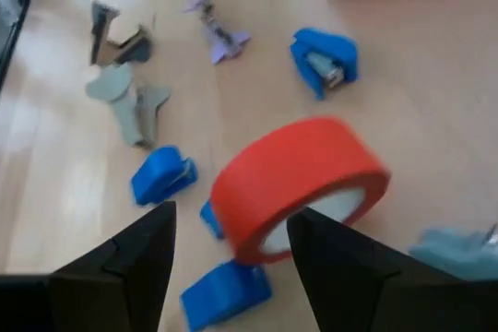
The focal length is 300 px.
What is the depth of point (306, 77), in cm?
16.4
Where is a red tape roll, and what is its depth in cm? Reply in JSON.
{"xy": [310, 167], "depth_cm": 8.5}
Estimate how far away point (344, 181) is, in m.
0.086
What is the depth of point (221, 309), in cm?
12.1
